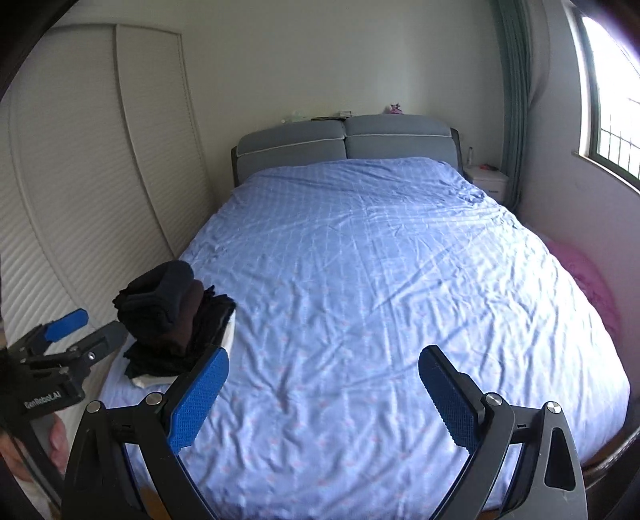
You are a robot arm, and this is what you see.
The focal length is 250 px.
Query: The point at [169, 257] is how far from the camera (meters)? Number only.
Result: 1.687
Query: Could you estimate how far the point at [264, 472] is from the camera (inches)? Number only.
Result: 14.0
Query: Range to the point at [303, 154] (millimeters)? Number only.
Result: 1723
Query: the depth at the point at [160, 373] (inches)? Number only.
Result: 19.4
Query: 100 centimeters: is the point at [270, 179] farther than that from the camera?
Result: yes
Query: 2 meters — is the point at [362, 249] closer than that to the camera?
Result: yes
